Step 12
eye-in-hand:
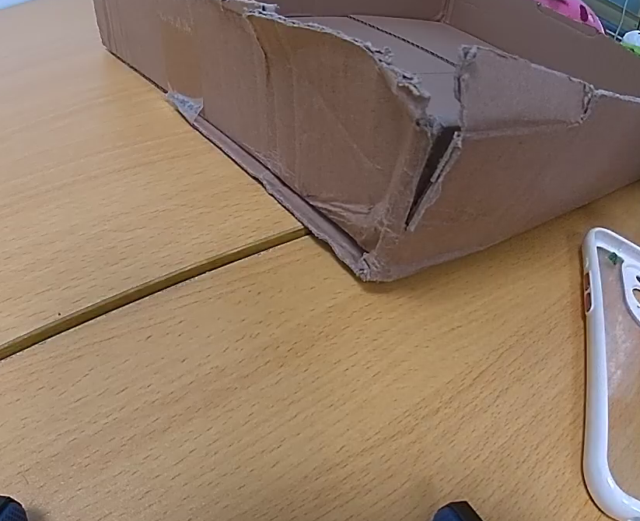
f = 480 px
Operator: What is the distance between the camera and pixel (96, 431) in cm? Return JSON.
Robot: {"result_cm": 11.9}
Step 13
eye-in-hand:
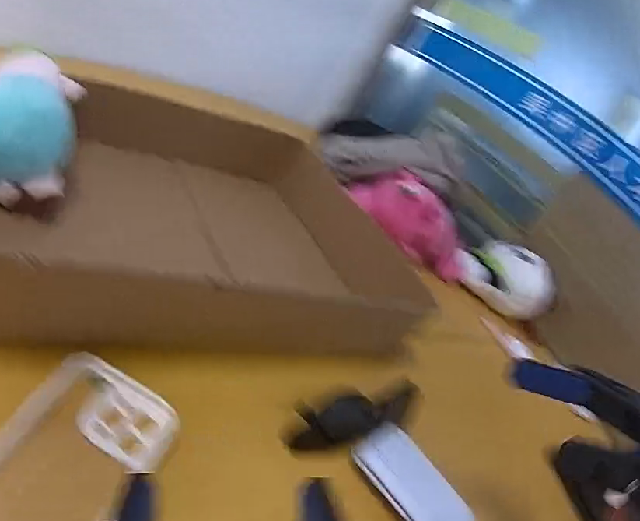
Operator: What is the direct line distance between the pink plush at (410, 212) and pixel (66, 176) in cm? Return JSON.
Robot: {"result_cm": 50.4}
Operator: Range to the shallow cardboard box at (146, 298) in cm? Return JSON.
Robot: {"result_cm": 27.3}
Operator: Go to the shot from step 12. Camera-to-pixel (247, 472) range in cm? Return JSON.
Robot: {"result_cm": 11.9}
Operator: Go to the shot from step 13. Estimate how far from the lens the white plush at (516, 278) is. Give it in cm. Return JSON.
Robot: {"result_cm": 81.8}
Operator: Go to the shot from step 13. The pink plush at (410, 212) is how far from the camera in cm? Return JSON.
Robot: {"result_cm": 74.6}
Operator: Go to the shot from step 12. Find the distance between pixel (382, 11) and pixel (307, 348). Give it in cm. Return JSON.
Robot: {"result_cm": 50.5}
